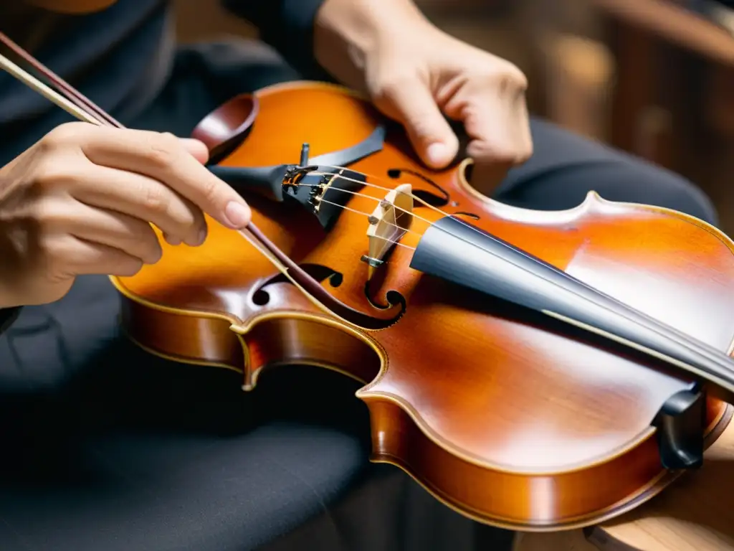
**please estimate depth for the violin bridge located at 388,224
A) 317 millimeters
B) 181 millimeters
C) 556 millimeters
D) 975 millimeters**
C)

